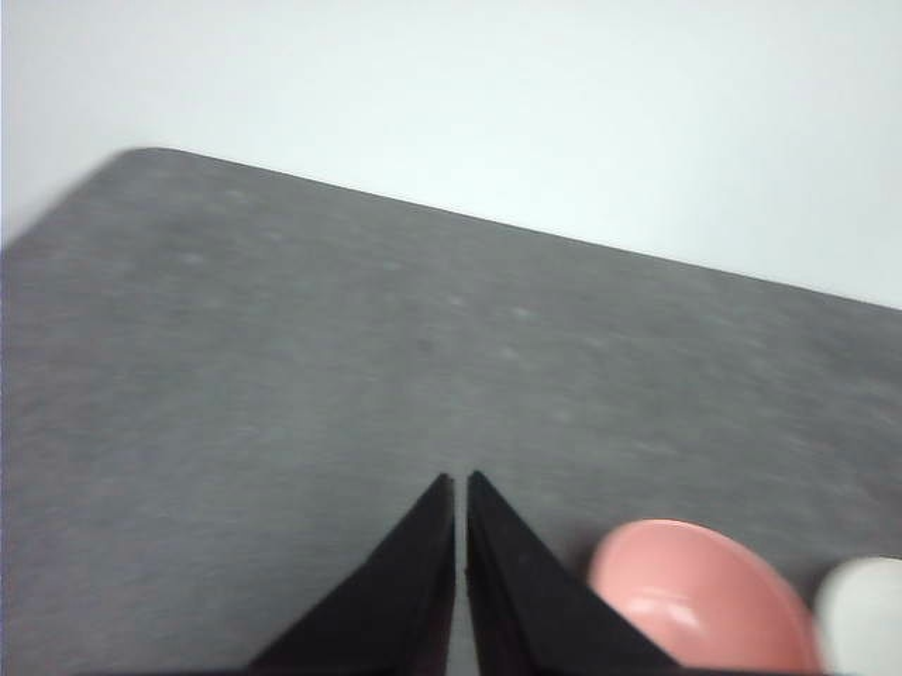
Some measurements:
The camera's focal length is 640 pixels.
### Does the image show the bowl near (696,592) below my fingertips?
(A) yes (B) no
A

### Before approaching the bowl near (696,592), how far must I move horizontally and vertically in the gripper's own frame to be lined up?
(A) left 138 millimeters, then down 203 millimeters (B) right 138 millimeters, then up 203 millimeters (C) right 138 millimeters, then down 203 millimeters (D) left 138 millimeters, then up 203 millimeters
C

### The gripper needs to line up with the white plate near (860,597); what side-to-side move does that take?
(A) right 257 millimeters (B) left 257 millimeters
A

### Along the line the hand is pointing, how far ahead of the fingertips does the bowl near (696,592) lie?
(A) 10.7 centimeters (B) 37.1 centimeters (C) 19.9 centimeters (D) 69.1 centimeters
C

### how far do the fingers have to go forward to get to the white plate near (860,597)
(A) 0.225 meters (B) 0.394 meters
A

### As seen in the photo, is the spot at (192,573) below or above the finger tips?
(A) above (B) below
B

